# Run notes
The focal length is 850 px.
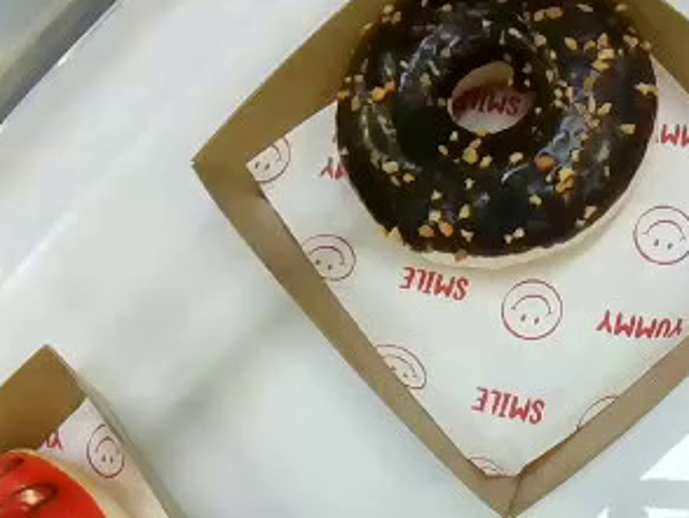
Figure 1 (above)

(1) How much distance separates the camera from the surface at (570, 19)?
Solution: It's about 22 cm away.
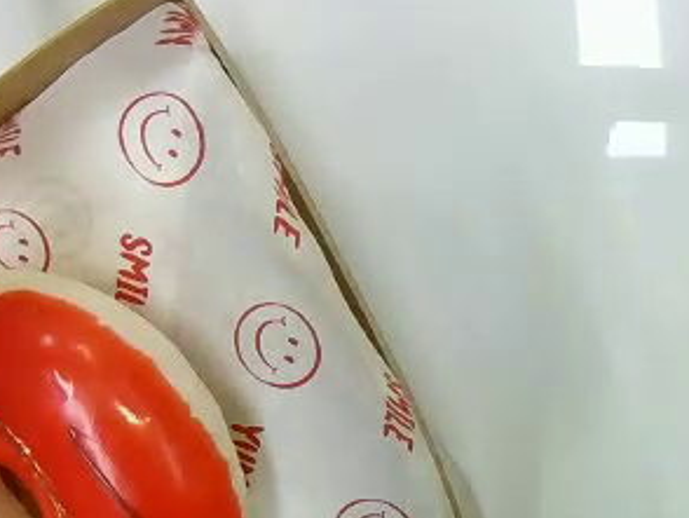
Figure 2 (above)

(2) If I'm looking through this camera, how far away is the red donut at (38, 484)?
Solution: Depth: 14 cm.
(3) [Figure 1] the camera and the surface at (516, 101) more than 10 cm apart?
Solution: Yes.
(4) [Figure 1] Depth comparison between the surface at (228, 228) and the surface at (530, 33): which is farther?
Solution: Probably the surface at (228, 228).
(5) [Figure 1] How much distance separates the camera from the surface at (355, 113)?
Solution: It's roughly 24 cm from the lens.
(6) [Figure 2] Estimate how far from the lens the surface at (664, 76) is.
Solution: It's 13 cm away.
